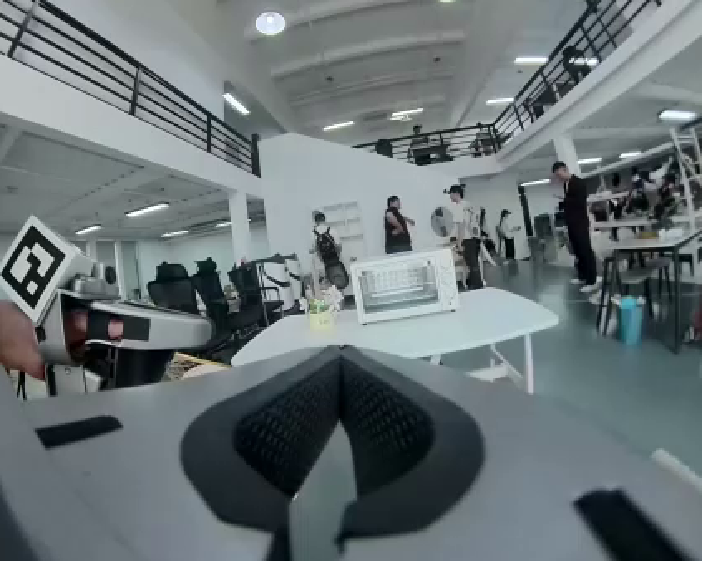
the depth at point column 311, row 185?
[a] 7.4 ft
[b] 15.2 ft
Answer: [b] 15.2 ft
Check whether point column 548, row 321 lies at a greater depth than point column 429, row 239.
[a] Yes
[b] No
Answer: [b] No
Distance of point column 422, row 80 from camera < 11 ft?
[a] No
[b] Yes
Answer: [a] No
